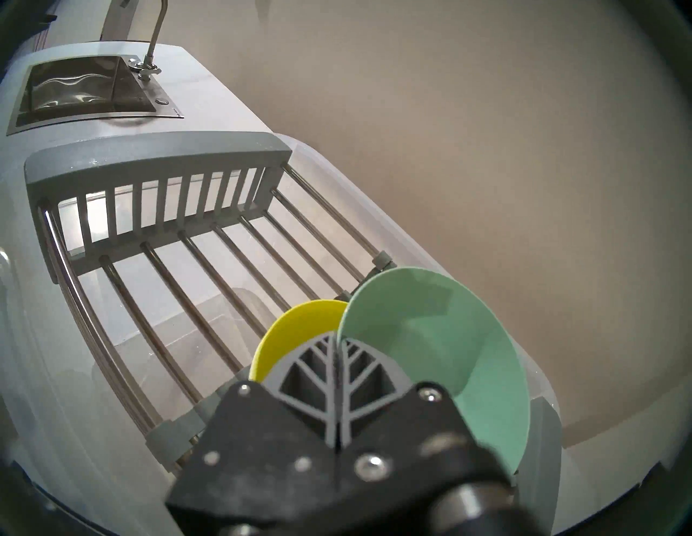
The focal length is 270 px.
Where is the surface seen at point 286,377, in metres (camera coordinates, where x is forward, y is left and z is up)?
(0.088, 0.019, -0.039)

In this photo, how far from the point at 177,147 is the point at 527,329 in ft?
3.266

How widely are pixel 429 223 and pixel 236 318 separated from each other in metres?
0.717

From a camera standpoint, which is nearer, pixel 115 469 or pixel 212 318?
pixel 115 469

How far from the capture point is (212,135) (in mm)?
203

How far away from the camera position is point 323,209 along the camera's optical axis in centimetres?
25.9

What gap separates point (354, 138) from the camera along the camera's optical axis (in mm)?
939

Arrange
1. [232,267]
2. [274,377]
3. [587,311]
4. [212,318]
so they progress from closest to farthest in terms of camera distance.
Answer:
[274,377], [212,318], [232,267], [587,311]

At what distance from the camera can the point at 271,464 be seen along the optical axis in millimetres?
51

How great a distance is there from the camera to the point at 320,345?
4.52 inches

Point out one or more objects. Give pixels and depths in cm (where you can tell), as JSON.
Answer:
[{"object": "green bowl", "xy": [442, 336], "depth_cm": 18.1}, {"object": "steel sink", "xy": [74, 90]}, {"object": "yellow bowl", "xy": [295, 330], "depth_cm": 16.7}]

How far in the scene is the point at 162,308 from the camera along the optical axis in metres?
0.320

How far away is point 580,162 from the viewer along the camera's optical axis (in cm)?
57.6

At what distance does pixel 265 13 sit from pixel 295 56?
30.7 cm

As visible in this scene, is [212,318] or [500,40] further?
[500,40]

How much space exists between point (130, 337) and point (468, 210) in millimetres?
862

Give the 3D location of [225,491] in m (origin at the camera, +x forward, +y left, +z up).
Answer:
(0.044, 0.023, -0.045)

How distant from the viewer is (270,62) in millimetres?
1036
